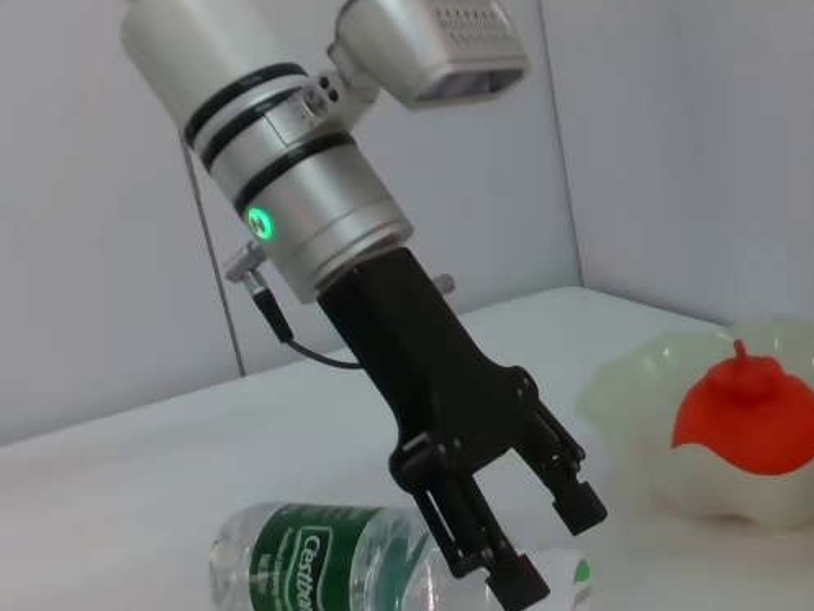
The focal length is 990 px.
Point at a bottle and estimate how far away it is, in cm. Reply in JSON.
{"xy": [354, 574], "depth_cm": 42.9}
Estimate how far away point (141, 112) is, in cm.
84.6
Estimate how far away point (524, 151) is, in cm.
101.2
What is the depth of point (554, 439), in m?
0.406
